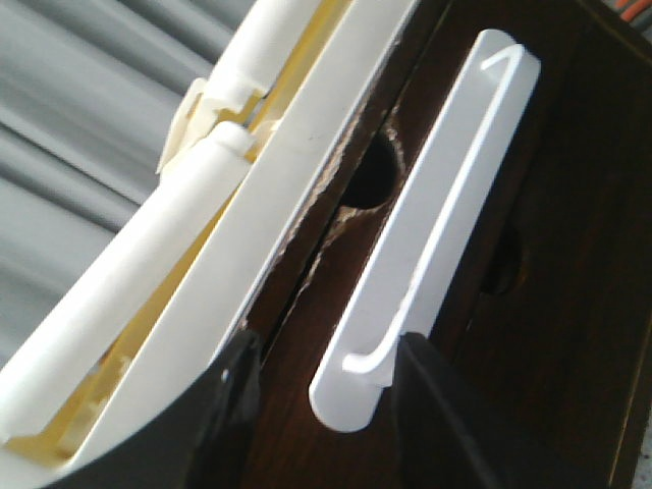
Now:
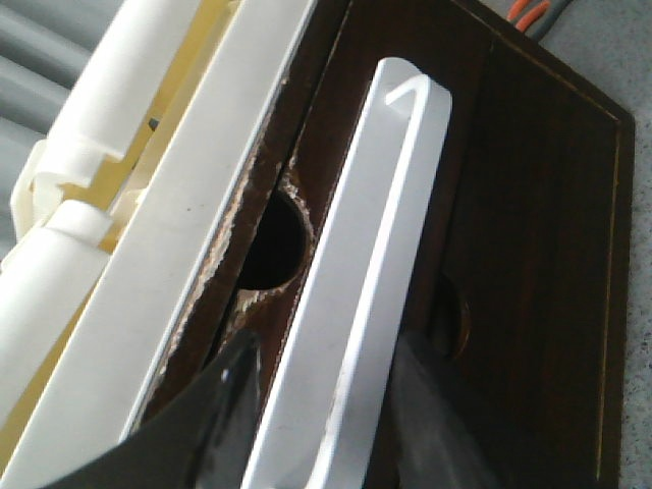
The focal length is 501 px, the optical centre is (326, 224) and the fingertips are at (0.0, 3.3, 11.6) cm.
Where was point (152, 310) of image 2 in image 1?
[277, 209]
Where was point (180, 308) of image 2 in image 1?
[298, 210]
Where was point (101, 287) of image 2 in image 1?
[243, 187]
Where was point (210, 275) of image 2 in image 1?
[321, 190]
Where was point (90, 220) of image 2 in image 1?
[240, 137]
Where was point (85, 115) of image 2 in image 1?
[243, 56]
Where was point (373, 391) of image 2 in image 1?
[439, 287]
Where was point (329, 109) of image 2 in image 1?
[431, 69]
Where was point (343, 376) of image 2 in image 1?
[417, 271]
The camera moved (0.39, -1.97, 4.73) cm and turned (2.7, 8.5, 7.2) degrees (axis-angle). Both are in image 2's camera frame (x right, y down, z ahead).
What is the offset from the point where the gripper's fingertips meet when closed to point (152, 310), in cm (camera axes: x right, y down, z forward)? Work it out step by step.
Match in image 1: (277, 209)
Lens distortion: small
Without the rotation = (277, 209) rotated by (-2.7, -8.5, -7.2) degrees = (200, 244)
Shift in y = 244 − 310 = -66 px
Pixels from centre = 244 − 224 = 20 px
Depth = (focal length × move down − pixels from centre × move ahead) / shift = (501 × (-1.97) − 20 × 4.73) / (-66) = (-986.97 − 94.6) / (-66) = -1081.57 / (-66) = 16.4 cm
Right of the camera = (x − centre x) × depth / focal length = (152 − 326) × 16.4 / 501 = -5.7 cm
Down from the camera = (y − centre y) × depth / focal length = (310 − 224) × 16.4 / 501 = 2.8 cm
From the fingertips = (right, down, depth) − fingertips = (-5.7, 2.8, 16.4) − (0.0, 3.3, 11.6) = (-5.7, -0.5, 4.8) cm
Between the fingers? no
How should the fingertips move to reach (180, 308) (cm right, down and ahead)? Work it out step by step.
Match in image 1: (298, 210)
Lens distortion: small
Without the rotation = (298, 210) rotated by (-2.7, -8.5, -7.2) degrees = (222, 242)
Shift in y = 242 − 308 = -66 px
Pixels from centre = 242 − 224 = 18 px
Depth = (focal length × move down − pixels from centre × move ahead) / shift = (501 × (-1.97) − 18 × 4.73) / (-66) = (-986.97 − 85.14) / (-66) = -1072.11 / (-66) = 16.2 cm
Right of the camera = (x − centre x) × depth / focal length = (180 − 326) × 16.2 / 501 = -4.7 cm
Down from the camera = (y − centre y) × depth / focal length = (308 − 224) × 16.2 / 501 = 2.7 cm
From the fingertips = (right, down, depth) − fingertips = (-4.7, 2.7, 16.2) − (0.0, 3.3, 11.6) = (-4.7, -0.6, 4.6) cm
Between the fingers? no
